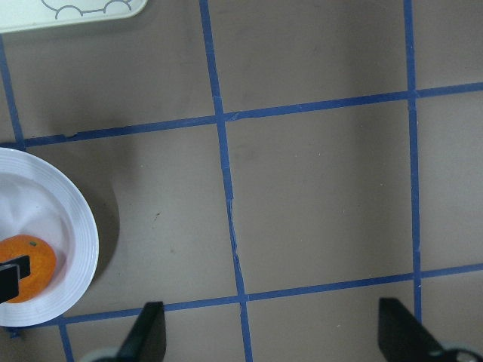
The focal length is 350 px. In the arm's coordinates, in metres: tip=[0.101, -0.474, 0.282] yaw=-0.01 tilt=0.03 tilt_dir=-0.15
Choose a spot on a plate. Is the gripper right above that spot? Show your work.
Plate: at (42, 205)
Spot straight below the gripper: (247, 200)
Offset right in the picture ≈ -0.255 m
Offset up in the picture ≈ 0.002 m
Picture right, in the arm's axes = (cos(yaw), sin(yaw)) = (cos(-0.01), sin(-0.01)) = (1.000, -0.010)
Picture up, in the arm's axes = (-sin(yaw), cos(yaw)) = (0.010, 1.000)
Move = offset right × picture right + offset up × picture up = -0.255 × (1.000, -0.010) + 0.002 × (0.010, 1.000) = (-0.255, 0.005) m
Target = tip + move = (0.101, -0.474) + (-0.255, 0.005) = (-0.154, -0.469) m
Length of the move = √((-0.255)² + 0.005²) = 0.255 m
Lined up (within 0.02 m)? 0.255 ≥ 0.02, so no
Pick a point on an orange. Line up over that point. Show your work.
Orange: at (17, 245)
Spot straight below the gripper: (247, 200)
Offset right in the picture ≈ -0.265 m
Offset up in the picture ≈ -0.036 m
Picture right, in the arm's axes = (cos(yaw), sin(yaw)) = (cos(-0.01), sin(-0.01)) = (1.000, -0.010)
Picture up, in the arm's axes = (-sin(yaw), cos(yaw)) = (0.010, 1.000)
Move = offset right × picture right + offset up × picture up = -0.265 × (1.000, -0.010) + (-0.036) × (0.010, 1.000) = (-0.265, -0.033) m
Target = tip + move = (0.101, -0.474) + (-0.265, -0.033) = (-0.164, -0.507) m
Length of the move = √((-0.265)² + (-0.033)²) = 0.267 m
Lined up before the move (within 0.02 m)? 0.267 ≥ 0.02, so no
